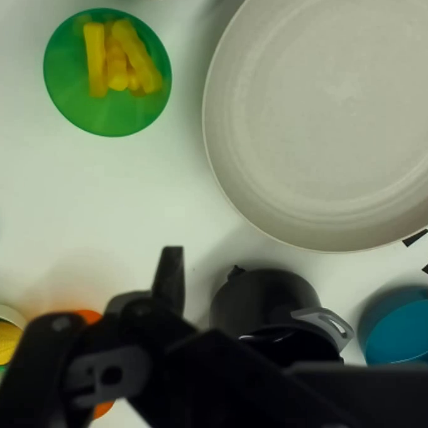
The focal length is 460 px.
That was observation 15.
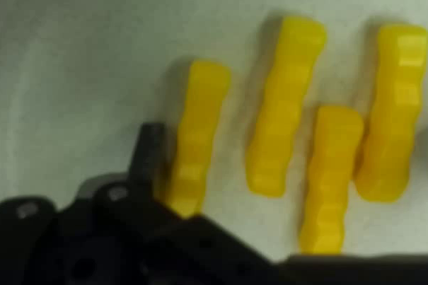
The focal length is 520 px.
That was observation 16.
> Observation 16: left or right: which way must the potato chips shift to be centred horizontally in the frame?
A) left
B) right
A
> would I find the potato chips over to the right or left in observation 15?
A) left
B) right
A
